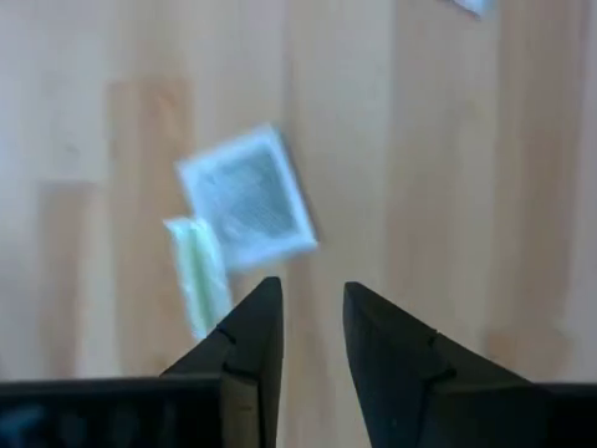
The depth of pixel <503, 178> is 17.7 centimeters.
Going straight from pixel <386, 337> to pixel <503, 178> covers 13.2 centimeters.
Between pixel <289, 270> and pixel <386, 337>, the nearer to the camera turns out to be pixel <386, 337>.
Seen from the camera, pixel <269, 176> lies at a depth of 18.7 centimeters.
Pixel <332, 219> sits 18.7 centimeters from the camera.
Pixel <427, 112> has a depth from the camera of 17.7 centimeters.
